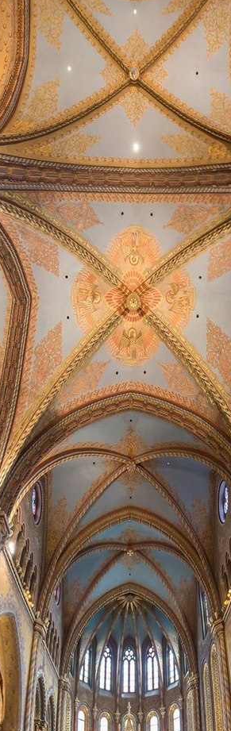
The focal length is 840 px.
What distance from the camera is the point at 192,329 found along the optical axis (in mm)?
18207

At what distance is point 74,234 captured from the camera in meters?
17.2

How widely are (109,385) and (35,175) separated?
18.9 feet

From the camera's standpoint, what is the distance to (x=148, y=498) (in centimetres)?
2501

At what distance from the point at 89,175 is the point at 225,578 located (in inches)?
459

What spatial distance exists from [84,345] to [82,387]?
42.3 inches

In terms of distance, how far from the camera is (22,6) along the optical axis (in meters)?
15.8

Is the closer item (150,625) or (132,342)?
(132,342)

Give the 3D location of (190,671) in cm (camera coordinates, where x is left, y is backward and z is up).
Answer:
(-256, -2968, -1019)

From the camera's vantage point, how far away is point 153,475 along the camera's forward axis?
77.2ft

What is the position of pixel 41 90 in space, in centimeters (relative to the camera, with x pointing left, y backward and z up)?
(152, -1667, 565)

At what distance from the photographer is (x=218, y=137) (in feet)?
53.9

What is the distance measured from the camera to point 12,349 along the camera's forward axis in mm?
17826

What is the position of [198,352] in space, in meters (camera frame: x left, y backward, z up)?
(-1.80, -18.27, 0.32)

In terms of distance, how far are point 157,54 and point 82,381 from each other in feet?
23.9

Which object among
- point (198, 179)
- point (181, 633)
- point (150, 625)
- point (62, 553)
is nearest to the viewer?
point (198, 179)

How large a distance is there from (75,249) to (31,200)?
168 centimetres

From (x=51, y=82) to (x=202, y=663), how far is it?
19.5m

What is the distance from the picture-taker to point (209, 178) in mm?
15775

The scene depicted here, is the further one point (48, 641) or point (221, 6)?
point (48, 641)

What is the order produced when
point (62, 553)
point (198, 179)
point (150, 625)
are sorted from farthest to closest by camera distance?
point (150, 625) > point (62, 553) > point (198, 179)

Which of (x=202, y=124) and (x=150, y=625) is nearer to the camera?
(x=202, y=124)

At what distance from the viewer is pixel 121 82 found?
16987 mm
